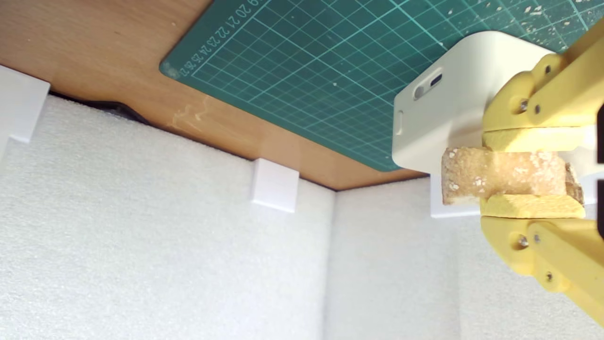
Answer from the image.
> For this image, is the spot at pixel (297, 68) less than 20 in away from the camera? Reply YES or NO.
YES
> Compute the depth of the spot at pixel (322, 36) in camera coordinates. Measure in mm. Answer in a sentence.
The z-distance from the camera to the spot at pixel (322, 36) is 256 mm.
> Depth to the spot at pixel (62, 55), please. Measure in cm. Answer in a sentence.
Relative to the camera, the spot at pixel (62, 55) sits at a depth of 32.9 cm.
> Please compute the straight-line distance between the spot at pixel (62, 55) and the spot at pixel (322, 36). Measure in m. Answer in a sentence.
The segment joining the spot at pixel (62, 55) and the spot at pixel (322, 36) has a length of 0.248 m.
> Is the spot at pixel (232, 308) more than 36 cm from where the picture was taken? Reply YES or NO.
YES
